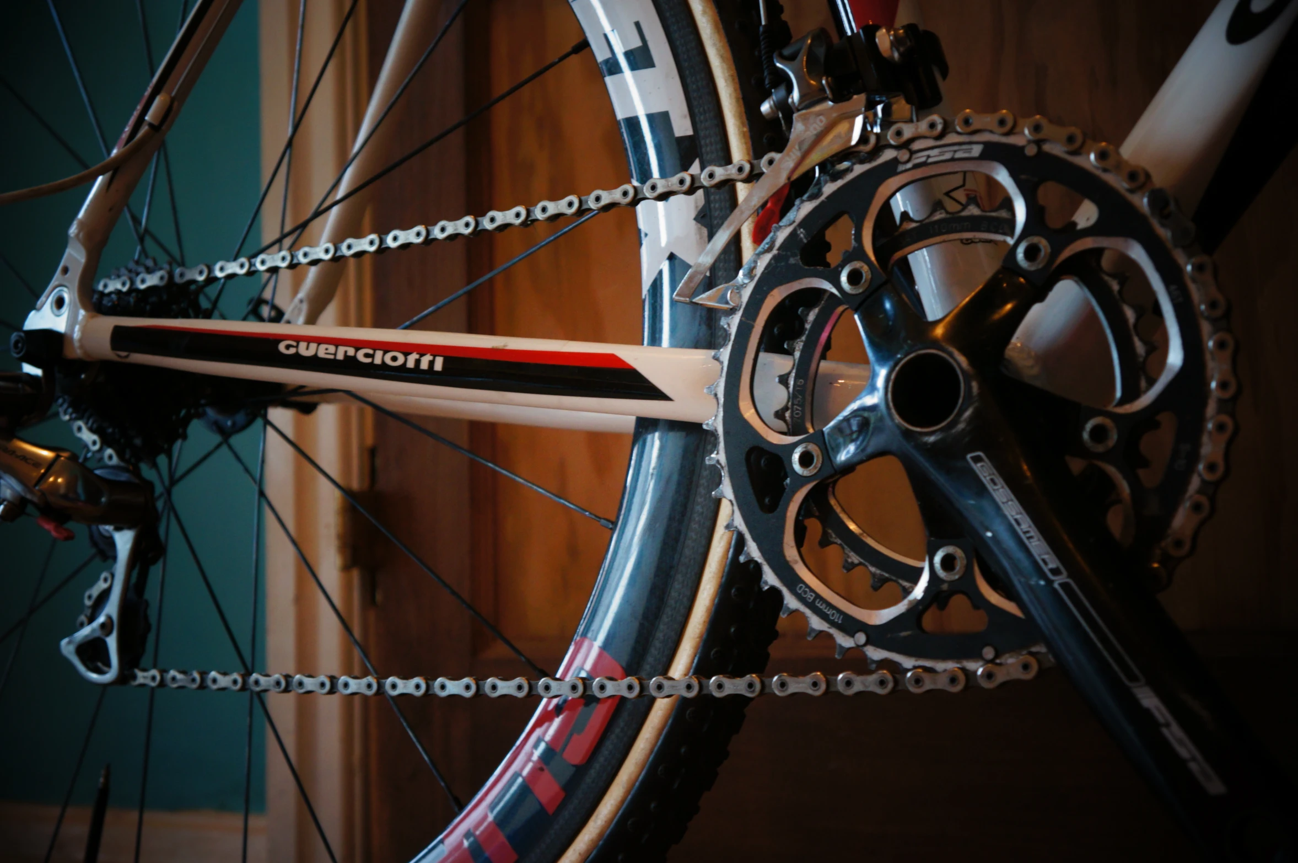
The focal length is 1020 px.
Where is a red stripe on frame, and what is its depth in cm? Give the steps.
Position in the image: (425, 347)
Edges: (136, 327), (631, 366)
Span in pixels = √((631 − 136)² + (366 − 327)²) = 497 px
Real span ≈ 23.3 cm
Distance from the camera = focal length × real span ÷ span in pixels = 1020 × 23.3 ÷ 497 = 47.8 cm
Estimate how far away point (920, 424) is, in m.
0.403
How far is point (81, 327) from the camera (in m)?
0.568
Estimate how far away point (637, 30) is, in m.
0.496
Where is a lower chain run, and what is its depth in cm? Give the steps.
Position in the image: (593, 688)
Edges: (126, 681), (1035, 675)
Span in pixels = √((1035 − 126)² + (681 − 675)²) = 909 px
Real span ≈ 41.6 cm
Distance from the camera = focal length × real span ÷ span in pixels = 1020 × 41.6 ÷ 909 = 46.7 cm
